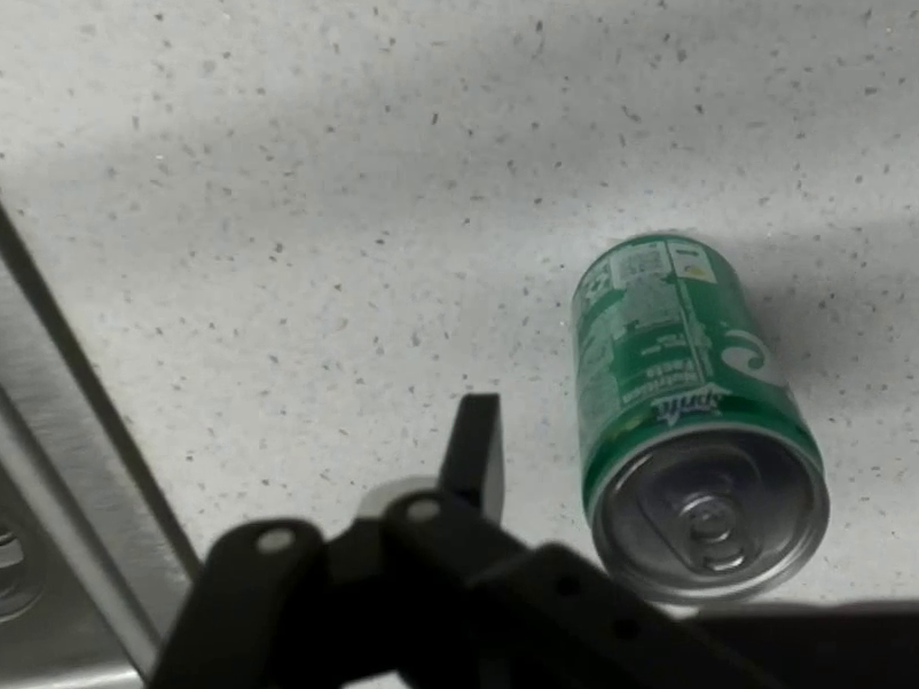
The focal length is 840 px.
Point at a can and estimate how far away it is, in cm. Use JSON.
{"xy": [701, 457], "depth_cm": 18.2}
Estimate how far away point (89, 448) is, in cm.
28.9
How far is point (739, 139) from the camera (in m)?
0.254
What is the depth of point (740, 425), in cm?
17.8
